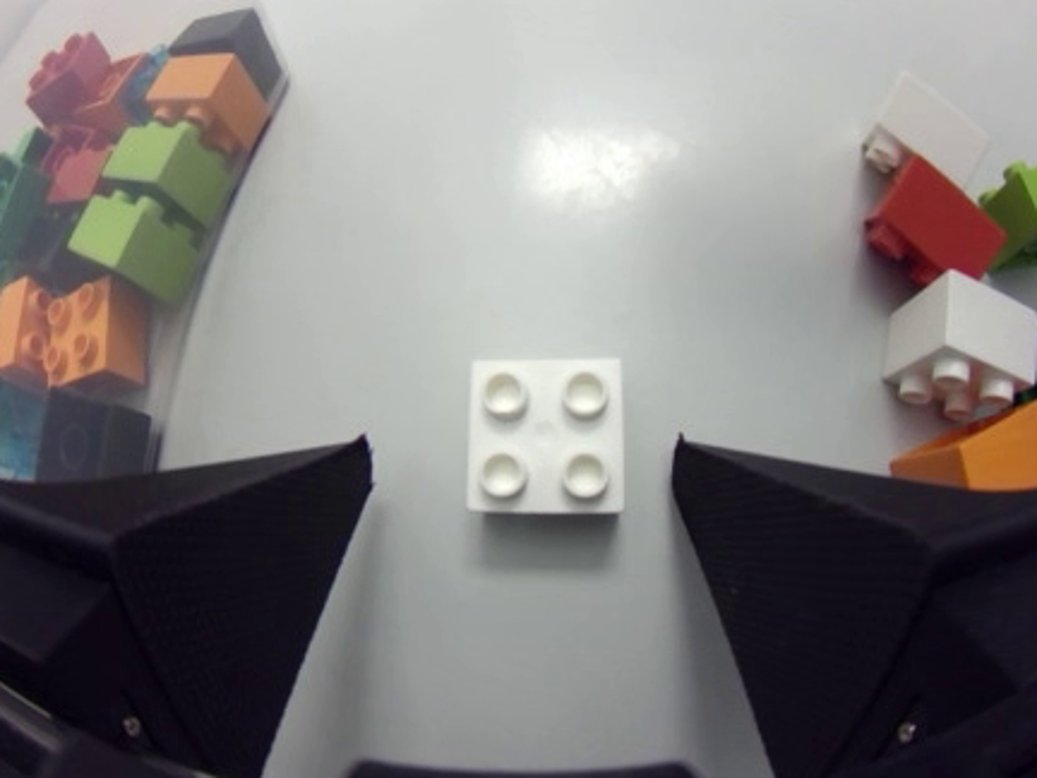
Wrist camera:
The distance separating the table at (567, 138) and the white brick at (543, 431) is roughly 3.5in.
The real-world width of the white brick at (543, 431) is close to 1.2in.
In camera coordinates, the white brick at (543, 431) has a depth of 4.2in.
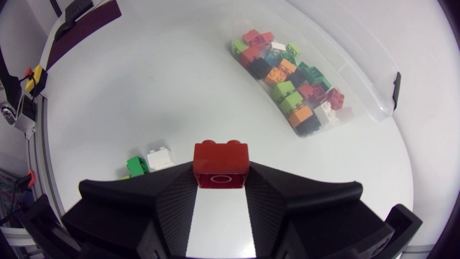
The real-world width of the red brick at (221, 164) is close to 1.2in.
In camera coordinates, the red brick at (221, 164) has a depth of 3.5in.
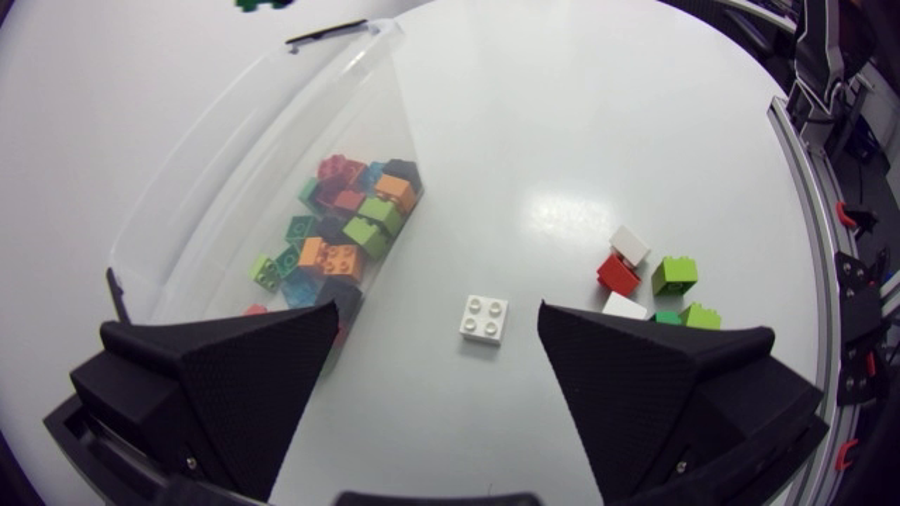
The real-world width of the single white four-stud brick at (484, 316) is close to 1.2in.
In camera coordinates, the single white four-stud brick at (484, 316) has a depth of 9.2in.
